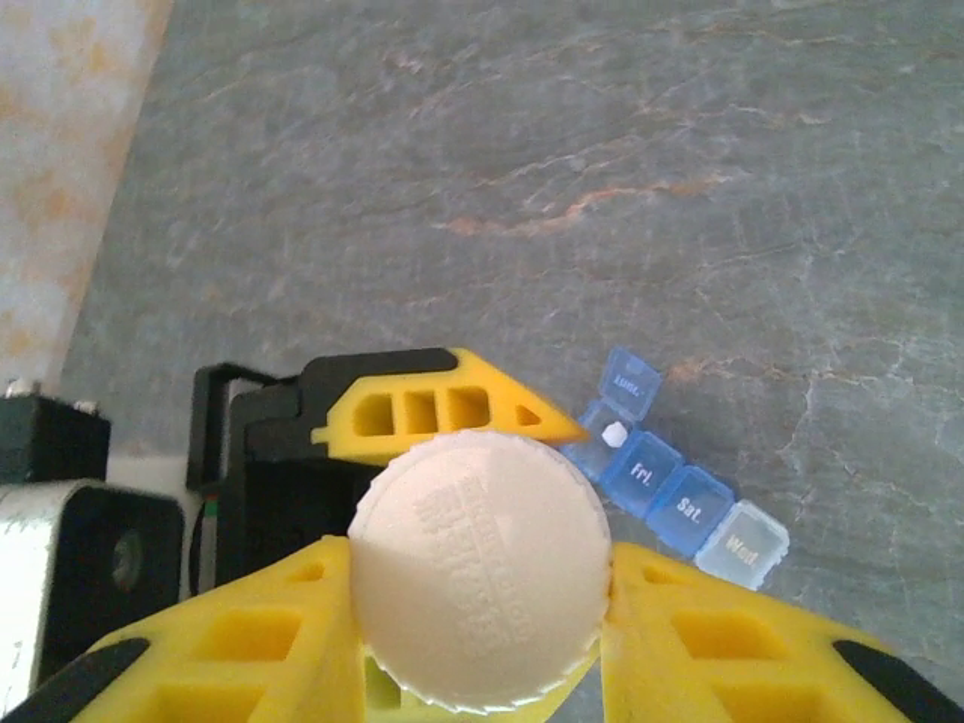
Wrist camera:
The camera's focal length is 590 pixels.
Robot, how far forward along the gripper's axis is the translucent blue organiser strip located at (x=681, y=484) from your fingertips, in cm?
16.4 centimetres or so.
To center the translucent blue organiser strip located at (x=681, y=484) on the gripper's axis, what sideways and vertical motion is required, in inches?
It's 3.7 inches to the right and 4.4 inches down in the gripper's frame.
